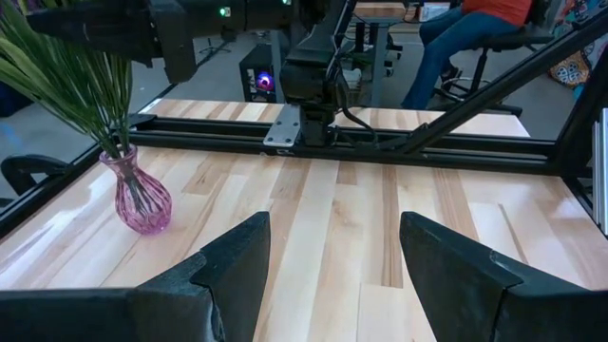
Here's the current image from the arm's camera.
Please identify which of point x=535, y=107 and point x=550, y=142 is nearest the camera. point x=550, y=142
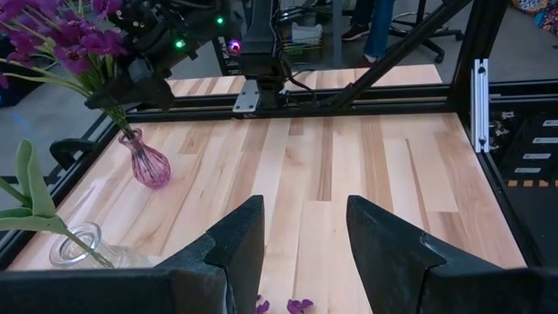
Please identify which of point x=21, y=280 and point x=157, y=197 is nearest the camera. point x=21, y=280
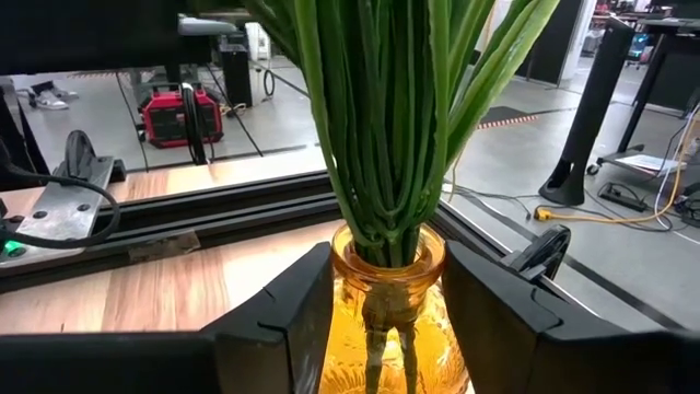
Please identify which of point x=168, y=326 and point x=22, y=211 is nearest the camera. point x=168, y=326
